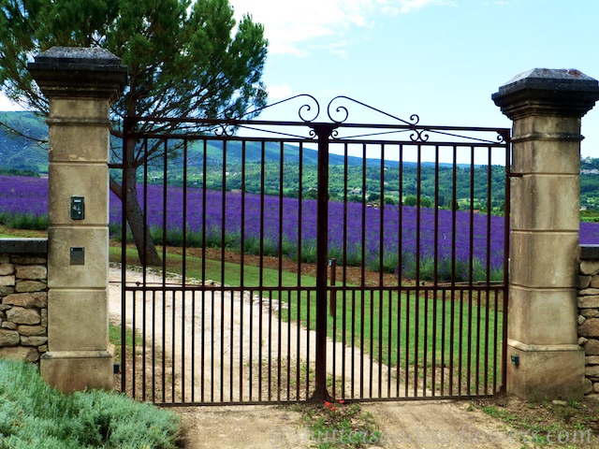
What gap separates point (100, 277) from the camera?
5297mm

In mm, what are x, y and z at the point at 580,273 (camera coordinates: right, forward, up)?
(2608, 6016, -456)

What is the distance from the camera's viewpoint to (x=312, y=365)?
7562mm

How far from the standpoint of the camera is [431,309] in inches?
431

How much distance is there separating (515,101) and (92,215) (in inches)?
154

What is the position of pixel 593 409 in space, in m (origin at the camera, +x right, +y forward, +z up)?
(2.65, 5.84, -1.66)

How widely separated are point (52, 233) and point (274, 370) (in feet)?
9.88

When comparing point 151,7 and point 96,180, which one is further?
point 151,7

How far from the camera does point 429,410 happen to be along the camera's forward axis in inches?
226

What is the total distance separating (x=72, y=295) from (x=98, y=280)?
0.24 metres

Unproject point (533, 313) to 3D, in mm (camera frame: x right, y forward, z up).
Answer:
(2147, 5941, -819)

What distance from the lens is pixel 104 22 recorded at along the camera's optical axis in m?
12.8

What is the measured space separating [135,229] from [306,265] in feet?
13.4

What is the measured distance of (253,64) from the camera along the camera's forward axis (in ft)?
49.3

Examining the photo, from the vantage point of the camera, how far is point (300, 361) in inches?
300

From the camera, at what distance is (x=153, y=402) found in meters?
5.62

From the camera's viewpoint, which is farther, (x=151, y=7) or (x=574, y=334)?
(x=151, y=7)

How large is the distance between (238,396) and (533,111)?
3.85 m

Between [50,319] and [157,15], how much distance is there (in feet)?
30.0

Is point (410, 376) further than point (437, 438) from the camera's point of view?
Yes

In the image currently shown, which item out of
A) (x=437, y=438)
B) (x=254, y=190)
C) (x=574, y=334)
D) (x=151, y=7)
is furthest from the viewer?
(x=254, y=190)

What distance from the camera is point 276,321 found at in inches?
384

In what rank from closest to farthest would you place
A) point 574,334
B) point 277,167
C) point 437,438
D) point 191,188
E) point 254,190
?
point 437,438 → point 574,334 → point 191,188 → point 254,190 → point 277,167
